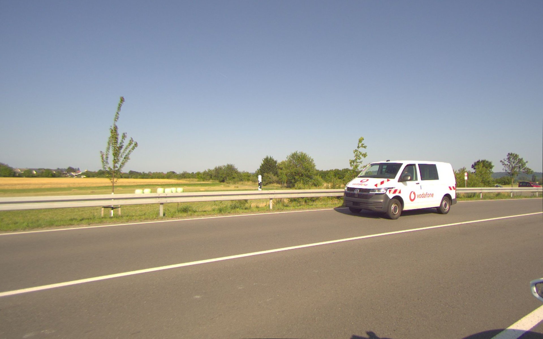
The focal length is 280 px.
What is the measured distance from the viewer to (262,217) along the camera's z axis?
8794 millimetres

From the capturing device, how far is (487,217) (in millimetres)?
9409

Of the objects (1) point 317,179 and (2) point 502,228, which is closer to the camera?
(2) point 502,228

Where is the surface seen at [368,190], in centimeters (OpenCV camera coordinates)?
(346, 65, 1012)

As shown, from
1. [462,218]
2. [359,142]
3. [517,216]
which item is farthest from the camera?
[359,142]

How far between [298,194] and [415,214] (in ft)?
14.3

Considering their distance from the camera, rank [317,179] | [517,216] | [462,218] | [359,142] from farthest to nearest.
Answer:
[317,179]
[359,142]
[517,216]
[462,218]

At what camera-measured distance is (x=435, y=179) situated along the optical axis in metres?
10.4

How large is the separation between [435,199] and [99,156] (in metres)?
13.4

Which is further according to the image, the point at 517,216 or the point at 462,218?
the point at 517,216

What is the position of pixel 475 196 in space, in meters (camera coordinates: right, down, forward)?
(13.02, 1.55, 17.98)

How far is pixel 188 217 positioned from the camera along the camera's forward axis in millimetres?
8416

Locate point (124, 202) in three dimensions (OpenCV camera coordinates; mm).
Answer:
(-4365, 876, 8131)

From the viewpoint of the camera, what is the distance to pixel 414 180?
974 cm

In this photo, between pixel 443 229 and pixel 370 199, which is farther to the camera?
pixel 370 199

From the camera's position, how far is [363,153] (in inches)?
772

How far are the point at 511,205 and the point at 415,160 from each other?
6951mm

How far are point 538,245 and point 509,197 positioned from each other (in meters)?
14.9

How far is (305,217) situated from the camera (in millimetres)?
8635

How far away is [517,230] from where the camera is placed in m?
7.53

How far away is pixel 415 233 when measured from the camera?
685 cm

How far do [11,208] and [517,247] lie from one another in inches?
456

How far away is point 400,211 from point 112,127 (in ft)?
39.4
